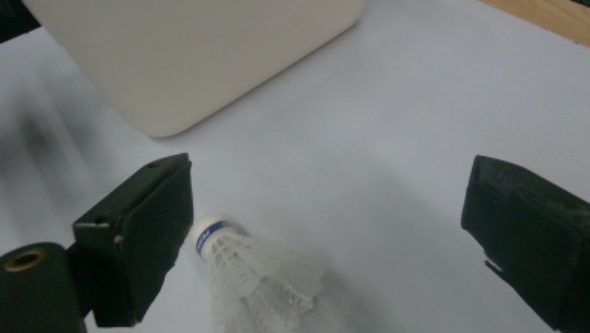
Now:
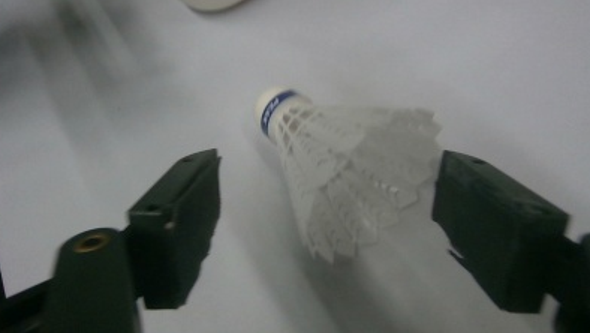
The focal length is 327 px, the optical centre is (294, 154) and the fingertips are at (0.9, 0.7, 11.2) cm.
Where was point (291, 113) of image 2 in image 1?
[225, 239]
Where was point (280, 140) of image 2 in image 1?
[211, 262]
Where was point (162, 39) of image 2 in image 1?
[118, 158]
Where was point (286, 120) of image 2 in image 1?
[220, 244]
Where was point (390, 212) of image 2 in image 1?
[294, 317]
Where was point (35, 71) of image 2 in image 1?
out of view
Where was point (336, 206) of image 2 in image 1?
[253, 313]
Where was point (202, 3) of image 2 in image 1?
[156, 134]
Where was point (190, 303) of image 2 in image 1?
out of view
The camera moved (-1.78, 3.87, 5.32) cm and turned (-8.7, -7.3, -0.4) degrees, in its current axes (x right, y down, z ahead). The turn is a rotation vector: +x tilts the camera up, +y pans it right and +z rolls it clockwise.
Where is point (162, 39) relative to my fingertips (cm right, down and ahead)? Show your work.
Same point in image 1: (118, 158)
Lens distortion: small
With the camera's turn undone = (118, 158) rotated by (8.7, 7.3, 0.4) degrees = (167, 108)
Parallax in y = 108 - 39 = 69 px
Pixels from centre = 108 - 154 = -46 px
Depth = (focal length × move down - pixels from centre × move ahead) / parallax = (327 × 3.87 - (-46) × 5.32) / 69 = (1265.49 - (-244.72)) / 69 = 1510.21 / 69 = 21.9 cm
Right of the camera = (x - centre x) × depth / focal length = (162 - 294) × 21.9 / 327 = -8.8 cm
Down from the camera = (y - centre y) × depth / focal length = (39 - 154) × 21.9 / 327 = -7.7 cm
Offset = (right, down, depth) - fingertips = (-8.8, -7.7, 21.9) - (0.9, 0.7, 11.2) = (-9.7, -8.4, 10.7) cm
Between the fingers? no
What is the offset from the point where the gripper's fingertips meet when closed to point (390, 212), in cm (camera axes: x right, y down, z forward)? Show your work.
Same point in image 1: (294, 317)
Lens distortion: small
With the camera's turn undone = (294, 317) rotated by (8.7, 7.3, 0.4) degrees = (334, 260)
Parallax in x = 334 - 390 = -56 px
Pixels from centre = 334 - 294 = 40 px
Depth = (focal length × move right - pixels from centre × move ahead) / parallax = (327 × (-1.78) - 40 × 5.32) / (-56) = (-582.06 - 212.8) / (-56) = -794.86 / (-56) = 14.2 cm
Right of the camera = (x - centre x) × depth / focal length = (390 - 294) × 14.2 / 327 = 4.2 cm
Down from the camera = (y - centre y) × depth / focal length = (212 - 154) × 14.2 / 327 = 2.5 cm
Offset = (right, down, depth) - fingertips = (4.2, 2.5, 14.2) - (0.9, 0.7, 11.2) = (3.3, 1.8, 3.0) cm
Between the fingers? no
